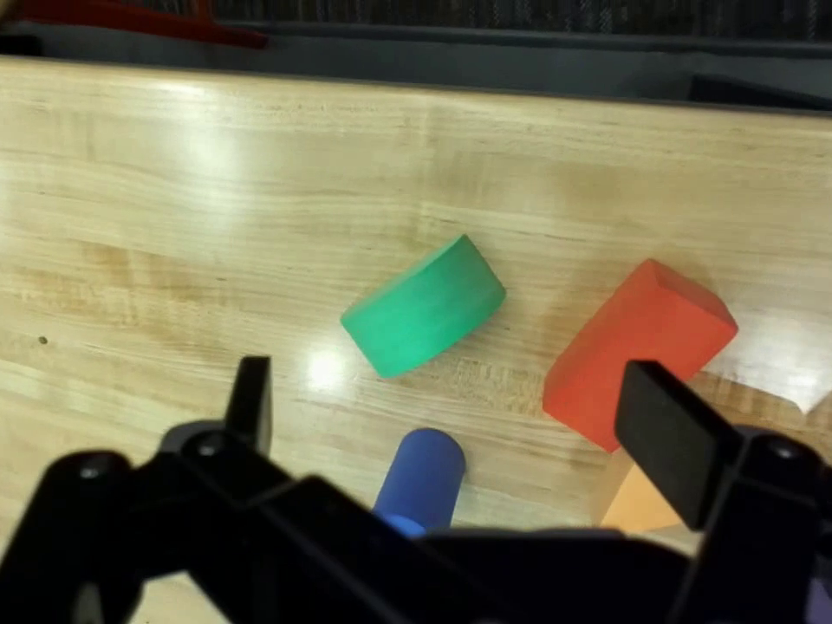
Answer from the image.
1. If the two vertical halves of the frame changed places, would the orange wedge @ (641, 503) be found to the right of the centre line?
no
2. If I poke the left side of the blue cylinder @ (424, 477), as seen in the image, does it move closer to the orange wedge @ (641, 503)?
yes
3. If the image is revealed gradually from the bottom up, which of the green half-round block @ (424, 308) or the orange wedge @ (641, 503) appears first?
the orange wedge
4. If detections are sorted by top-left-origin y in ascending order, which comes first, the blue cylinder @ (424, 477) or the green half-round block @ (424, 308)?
the green half-round block
